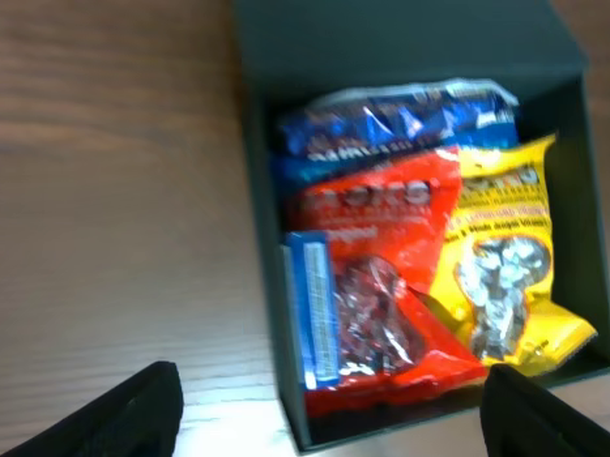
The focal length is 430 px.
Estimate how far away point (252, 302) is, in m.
0.28
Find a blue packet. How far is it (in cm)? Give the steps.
Position in the image: (308, 272)
Opposite edges: (305, 232), (322, 387)
Span in the image = √((322 − 305)² + (387 − 232)²) = 156 px
True span ≈ 7.5 cm
Distance = focal length × true span / span in the image = 430 × 7.5 / 156 = 20.7 cm
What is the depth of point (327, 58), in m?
0.21
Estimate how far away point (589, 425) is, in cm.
6.5
